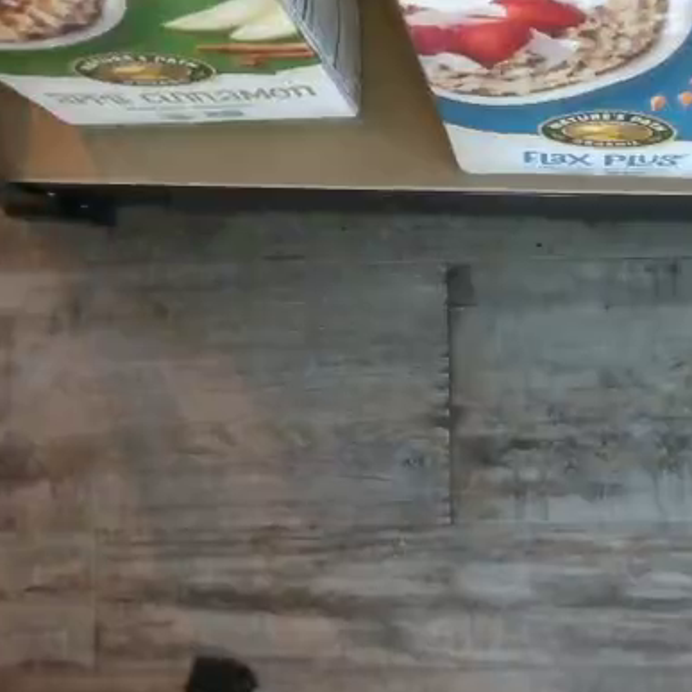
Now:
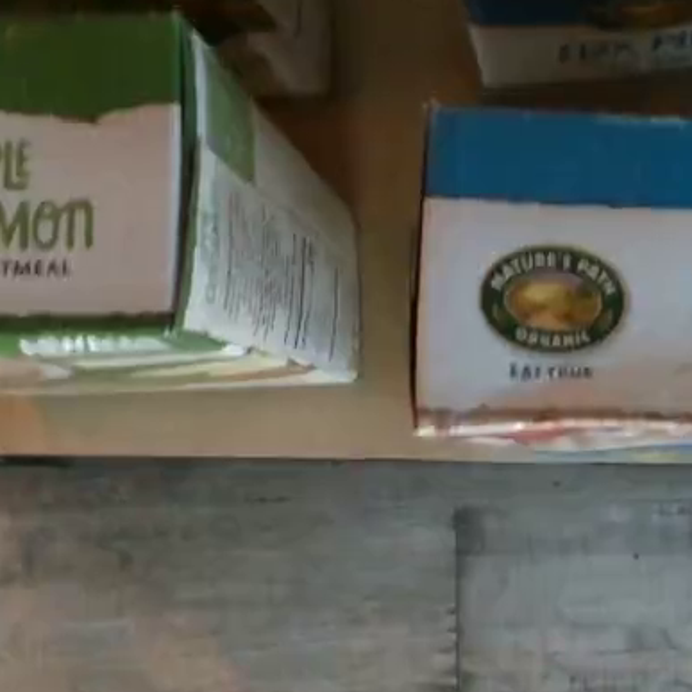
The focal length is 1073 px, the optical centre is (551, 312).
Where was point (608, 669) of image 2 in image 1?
[582, 403]
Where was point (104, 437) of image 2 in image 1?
[143, 167]
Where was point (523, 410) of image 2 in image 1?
out of view
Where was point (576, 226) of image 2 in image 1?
out of view
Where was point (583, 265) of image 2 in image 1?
out of view
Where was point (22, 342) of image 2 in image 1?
out of view
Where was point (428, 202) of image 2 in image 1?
out of view
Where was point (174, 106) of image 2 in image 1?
out of view
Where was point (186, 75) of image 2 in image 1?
out of view
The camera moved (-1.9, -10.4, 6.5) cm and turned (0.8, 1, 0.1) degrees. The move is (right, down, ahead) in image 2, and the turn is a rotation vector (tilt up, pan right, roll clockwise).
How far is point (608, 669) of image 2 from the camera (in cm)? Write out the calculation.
Match in image 1: (582, 403)
Lens distortion: small
With the camera's turn undone = (582, 403) rotated by (-0.8, -1, -0.1) degrees = (563, 418)
Parallax in y = 418 - 669 = -251 px
Pixels from centre = 418 - 312 = 106 px
Depth = (focal length · move down - pixels from centre · move ahead) / parallax = (1073 · (-10.4) - 106 · 6.5) / (-251) = (-11159.2 - 689) / (-251) = -11848.2 / (-251) = 47.2 cm
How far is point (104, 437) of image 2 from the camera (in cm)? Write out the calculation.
Match in image 1: (143, 167)
Lens distortion: small
With the camera's turn undone = (143, 167) rotated by (-0.8, -1, -0.1) degrees = (122, 182)
Parallax in y = 182 - 437 = -255 px
Pixels from centre = 182 - 312 = -130 px
Depth = (focal length · move down - pixels from centre · move ahead) / parallax = (1073 · (-10.4) - (-130) · 6.5) / (-255) = (-11159.2 - (-845)) / (-255) = -10314.2 / (-255) = 40.4 cm
